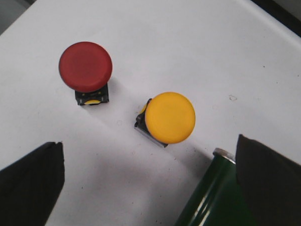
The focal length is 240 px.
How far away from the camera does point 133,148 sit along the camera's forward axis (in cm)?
24.9

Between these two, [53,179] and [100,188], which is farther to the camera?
[100,188]

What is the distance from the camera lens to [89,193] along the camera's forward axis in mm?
237

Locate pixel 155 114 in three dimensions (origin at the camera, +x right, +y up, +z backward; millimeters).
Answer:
(4, -1, -182)

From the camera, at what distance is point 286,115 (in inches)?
11.03

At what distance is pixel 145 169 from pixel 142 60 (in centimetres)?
11.4

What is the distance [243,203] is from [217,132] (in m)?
0.092

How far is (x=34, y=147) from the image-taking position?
0.772 ft

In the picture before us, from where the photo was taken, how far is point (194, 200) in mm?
187

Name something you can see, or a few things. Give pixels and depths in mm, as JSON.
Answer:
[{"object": "yellow button", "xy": [170, 117], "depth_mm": 182}, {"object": "red button", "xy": [84, 68], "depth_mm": 179}]

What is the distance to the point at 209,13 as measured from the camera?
28.6cm

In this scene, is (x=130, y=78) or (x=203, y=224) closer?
(x=203, y=224)

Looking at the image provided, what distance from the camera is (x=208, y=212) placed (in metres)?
0.181

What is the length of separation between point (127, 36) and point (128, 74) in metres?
0.044

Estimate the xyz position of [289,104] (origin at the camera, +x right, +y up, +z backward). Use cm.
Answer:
(15.9, 1.0, -28.3)

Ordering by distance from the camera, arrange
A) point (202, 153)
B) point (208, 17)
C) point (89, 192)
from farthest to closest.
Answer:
point (208, 17) → point (202, 153) → point (89, 192)

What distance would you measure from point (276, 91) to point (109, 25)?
0.668 feet

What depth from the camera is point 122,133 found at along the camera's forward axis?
25.0 cm
